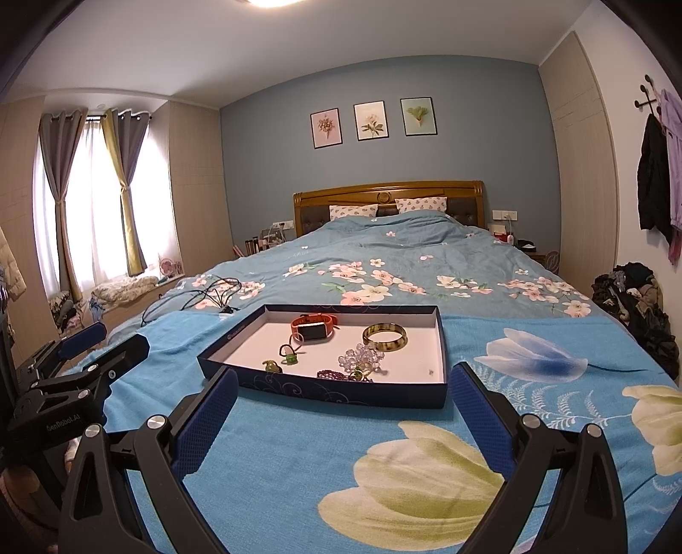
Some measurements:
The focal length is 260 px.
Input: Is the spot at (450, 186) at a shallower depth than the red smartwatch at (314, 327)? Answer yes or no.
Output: No.
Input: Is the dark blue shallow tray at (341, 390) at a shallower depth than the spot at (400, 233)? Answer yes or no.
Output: Yes.
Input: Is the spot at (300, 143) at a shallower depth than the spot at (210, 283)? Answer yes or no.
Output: No.
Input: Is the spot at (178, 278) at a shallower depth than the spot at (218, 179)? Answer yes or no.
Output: Yes.
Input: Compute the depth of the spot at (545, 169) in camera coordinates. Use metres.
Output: 1.69 m.
